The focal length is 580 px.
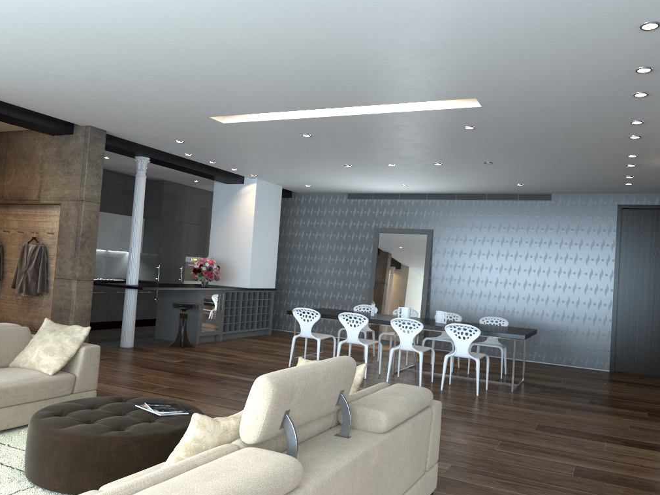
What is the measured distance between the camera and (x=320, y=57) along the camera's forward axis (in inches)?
177

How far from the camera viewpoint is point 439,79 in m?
4.82

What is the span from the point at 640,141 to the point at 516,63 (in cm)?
282

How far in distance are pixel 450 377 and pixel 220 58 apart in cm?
489

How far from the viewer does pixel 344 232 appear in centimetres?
1201

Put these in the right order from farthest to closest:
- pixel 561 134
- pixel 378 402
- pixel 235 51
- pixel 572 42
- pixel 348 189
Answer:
pixel 348 189 > pixel 561 134 > pixel 235 51 > pixel 572 42 > pixel 378 402

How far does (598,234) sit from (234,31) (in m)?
7.94

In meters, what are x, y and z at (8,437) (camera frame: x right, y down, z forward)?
(-2.27, 1.34, 4.09)

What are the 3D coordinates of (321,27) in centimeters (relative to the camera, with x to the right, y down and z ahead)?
(-6, -150, 394)

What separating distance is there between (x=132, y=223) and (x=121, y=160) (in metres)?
1.65

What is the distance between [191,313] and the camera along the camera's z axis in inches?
380

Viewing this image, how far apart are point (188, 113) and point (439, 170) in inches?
159

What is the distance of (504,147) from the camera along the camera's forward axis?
7.03 meters

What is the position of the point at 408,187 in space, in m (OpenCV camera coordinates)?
(1.45, -1.11, 10.65)

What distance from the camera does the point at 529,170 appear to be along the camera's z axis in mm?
8368

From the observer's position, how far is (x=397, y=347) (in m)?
7.31

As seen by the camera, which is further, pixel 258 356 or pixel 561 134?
pixel 258 356

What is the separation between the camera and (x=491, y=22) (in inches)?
145

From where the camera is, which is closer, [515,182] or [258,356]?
[258,356]

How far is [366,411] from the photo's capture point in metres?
2.79

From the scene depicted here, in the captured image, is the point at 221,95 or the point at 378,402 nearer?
the point at 378,402

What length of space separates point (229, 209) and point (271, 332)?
2.59 metres

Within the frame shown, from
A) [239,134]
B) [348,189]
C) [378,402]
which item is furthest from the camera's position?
[348,189]
